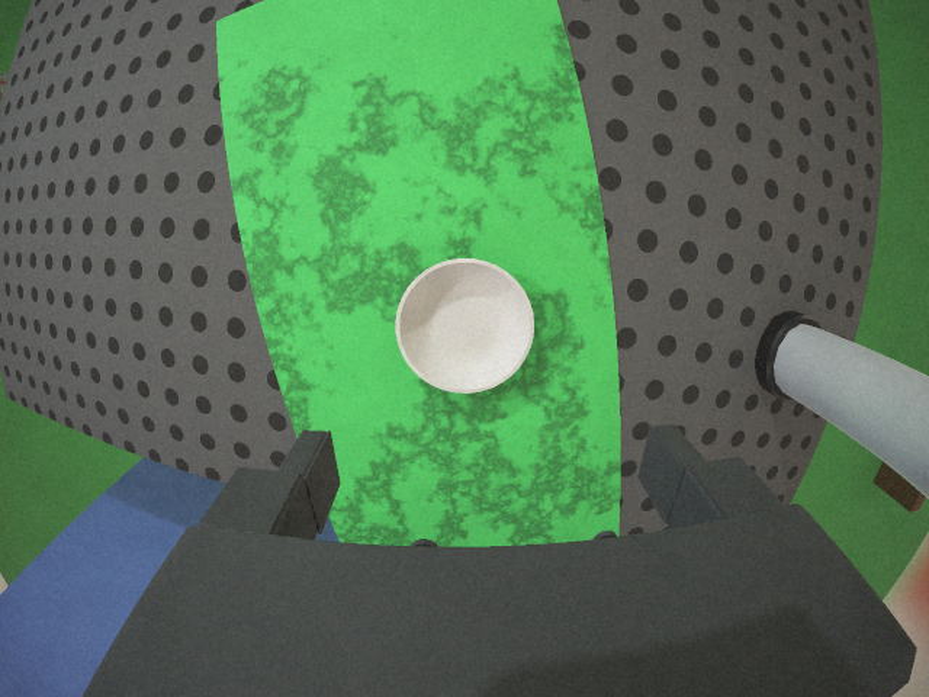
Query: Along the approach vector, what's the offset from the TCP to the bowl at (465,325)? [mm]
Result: 201
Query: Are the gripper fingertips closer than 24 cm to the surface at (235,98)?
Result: no
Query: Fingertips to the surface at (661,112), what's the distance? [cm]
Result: 31.6
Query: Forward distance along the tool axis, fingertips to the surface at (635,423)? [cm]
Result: 20.2
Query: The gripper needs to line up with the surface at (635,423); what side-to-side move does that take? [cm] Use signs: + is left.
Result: -15.0
